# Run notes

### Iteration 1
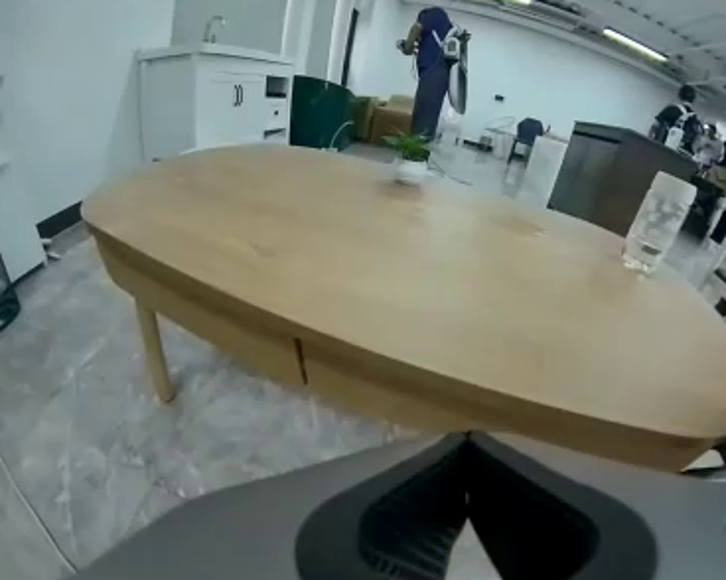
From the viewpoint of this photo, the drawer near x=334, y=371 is 24.0 cm away.

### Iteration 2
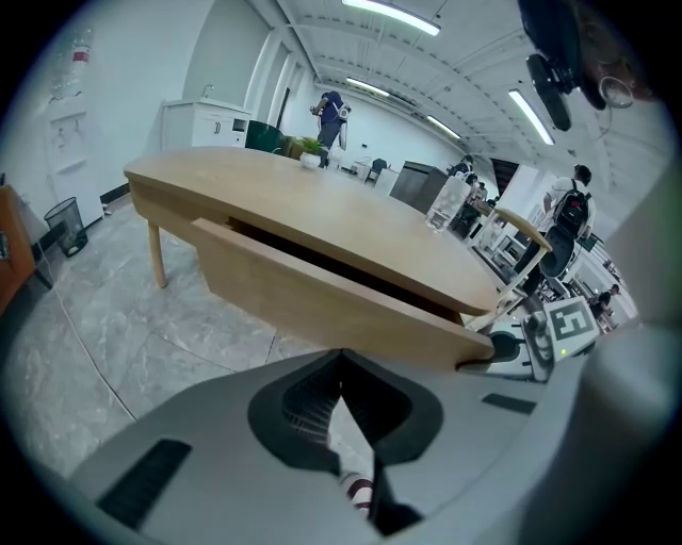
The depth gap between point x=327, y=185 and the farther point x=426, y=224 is 7.8 cm.
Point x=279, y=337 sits 48.4 cm from the camera.
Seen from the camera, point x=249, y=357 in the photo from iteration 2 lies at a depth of 40.3 cm.
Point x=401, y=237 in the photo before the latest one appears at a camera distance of 31.8 cm.
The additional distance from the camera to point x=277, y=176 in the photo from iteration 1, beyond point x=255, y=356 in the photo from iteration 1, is 17.4 cm.
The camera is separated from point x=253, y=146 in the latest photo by 188.7 cm.
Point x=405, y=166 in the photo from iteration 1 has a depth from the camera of 46.9 cm.
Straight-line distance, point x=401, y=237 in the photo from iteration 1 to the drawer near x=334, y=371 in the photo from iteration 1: 15.8 cm.
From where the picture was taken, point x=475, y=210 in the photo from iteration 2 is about 362.1 cm away.
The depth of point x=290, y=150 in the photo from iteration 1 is 65.9 cm.
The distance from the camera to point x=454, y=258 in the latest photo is 27.3 cm.
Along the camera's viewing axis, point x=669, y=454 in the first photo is 12.7 cm out.
